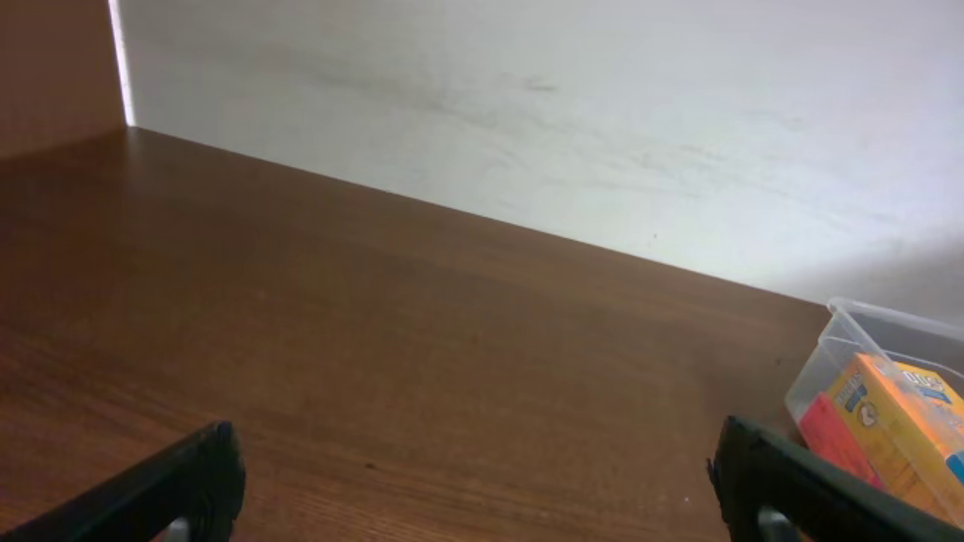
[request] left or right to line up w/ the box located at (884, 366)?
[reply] right
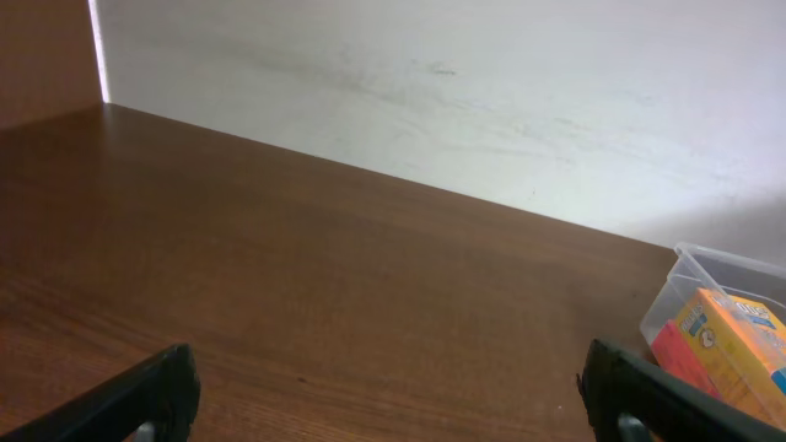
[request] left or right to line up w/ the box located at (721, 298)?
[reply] right
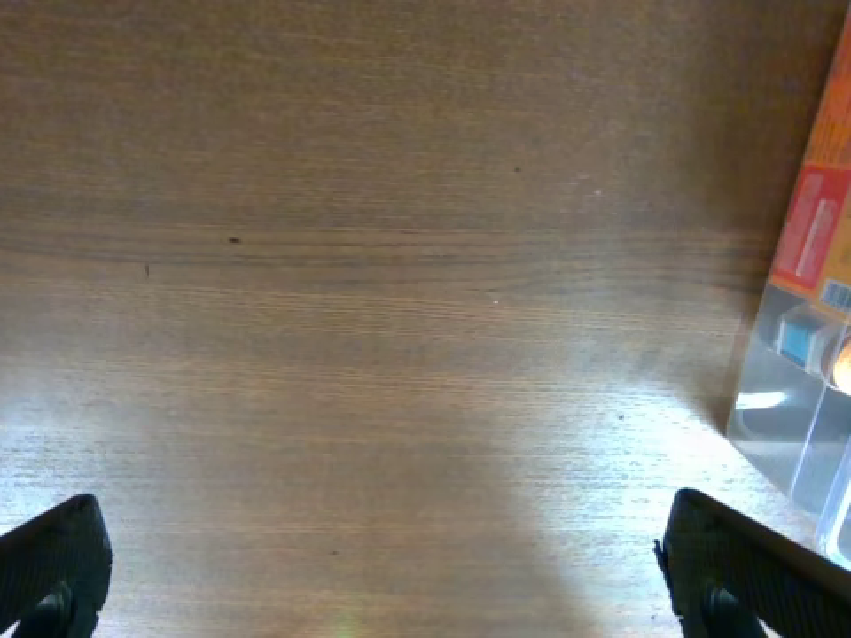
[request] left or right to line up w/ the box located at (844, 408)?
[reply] right
